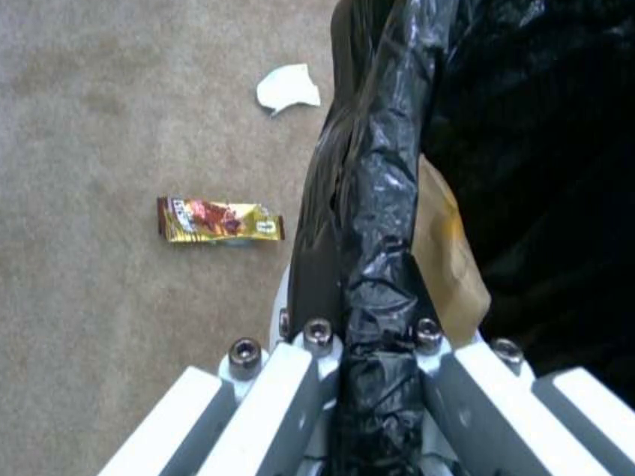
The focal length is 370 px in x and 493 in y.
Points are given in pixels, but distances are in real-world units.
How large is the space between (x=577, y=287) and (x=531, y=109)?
0.09m

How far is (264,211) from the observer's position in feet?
2.08

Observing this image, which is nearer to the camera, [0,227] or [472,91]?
[472,91]

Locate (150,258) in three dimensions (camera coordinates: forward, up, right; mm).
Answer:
(547, -23, -253)

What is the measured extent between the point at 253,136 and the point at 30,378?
1.463 ft

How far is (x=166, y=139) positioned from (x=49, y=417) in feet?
1.17

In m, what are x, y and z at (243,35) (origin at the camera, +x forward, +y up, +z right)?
(0.775, 0.323, -0.158)

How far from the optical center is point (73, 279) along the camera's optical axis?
49.6 centimetres

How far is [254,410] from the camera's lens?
74 mm

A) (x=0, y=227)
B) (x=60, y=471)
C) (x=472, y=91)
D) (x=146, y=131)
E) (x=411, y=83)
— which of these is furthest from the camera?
(x=146, y=131)

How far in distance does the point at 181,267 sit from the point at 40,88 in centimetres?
30.8

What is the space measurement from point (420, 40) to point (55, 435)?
1.702 feet

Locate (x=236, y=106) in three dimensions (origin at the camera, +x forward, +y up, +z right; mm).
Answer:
(708, 192, -157)

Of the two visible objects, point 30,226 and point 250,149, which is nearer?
point 30,226

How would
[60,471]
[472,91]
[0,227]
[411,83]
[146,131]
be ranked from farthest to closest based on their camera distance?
[146,131], [0,227], [60,471], [472,91], [411,83]

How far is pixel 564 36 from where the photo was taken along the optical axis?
18.6 cm

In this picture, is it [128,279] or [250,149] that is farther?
[250,149]

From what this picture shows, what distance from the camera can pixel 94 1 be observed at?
0.65 meters

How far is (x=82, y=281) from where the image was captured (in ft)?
1.64

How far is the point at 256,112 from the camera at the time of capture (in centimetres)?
72.2

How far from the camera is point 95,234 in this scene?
1.730 feet

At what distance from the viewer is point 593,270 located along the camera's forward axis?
0.712ft

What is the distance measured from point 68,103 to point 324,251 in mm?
628
